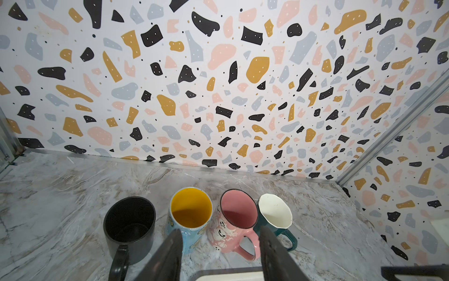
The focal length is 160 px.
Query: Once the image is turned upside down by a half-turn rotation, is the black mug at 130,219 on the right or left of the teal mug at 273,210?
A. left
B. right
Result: B
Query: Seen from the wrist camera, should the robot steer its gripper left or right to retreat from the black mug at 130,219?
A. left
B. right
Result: B
